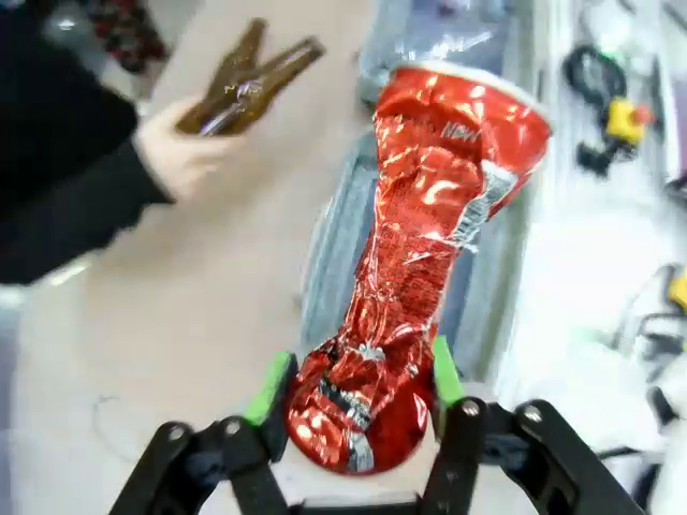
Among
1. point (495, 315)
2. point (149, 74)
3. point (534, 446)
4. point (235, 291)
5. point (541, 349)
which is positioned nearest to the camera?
point (534, 446)

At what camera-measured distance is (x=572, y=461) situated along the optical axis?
76 mm

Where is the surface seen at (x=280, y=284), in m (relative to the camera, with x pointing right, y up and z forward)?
(-0.080, -0.027, 0.490)

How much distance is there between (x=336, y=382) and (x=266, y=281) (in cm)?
38.1

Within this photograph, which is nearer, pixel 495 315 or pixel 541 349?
pixel 495 315

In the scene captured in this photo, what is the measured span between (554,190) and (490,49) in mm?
284

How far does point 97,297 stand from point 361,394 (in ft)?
1.710

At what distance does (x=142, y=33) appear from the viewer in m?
1.098

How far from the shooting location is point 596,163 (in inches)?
25.23

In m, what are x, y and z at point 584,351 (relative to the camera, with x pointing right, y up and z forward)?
(0.428, -0.157, 0.589)

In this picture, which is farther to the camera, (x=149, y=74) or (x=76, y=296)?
(x=149, y=74)

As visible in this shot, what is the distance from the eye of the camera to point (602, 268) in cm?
62.1

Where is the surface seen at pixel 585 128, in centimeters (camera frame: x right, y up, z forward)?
(49.5, 27.7, 65.7)

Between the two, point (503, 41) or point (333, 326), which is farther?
point (503, 41)

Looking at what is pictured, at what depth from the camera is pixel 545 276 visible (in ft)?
2.032

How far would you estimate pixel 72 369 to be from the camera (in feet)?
1.563

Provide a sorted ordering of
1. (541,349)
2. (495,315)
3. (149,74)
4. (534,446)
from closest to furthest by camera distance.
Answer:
1. (534,446)
2. (495,315)
3. (541,349)
4. (149,74)

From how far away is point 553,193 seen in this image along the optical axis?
641 millimetres

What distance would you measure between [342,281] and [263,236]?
0.120 meters

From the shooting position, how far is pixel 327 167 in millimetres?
508

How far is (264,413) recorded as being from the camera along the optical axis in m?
0.110

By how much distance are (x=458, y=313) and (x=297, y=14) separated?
52.1 cm

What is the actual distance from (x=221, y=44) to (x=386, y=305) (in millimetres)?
590
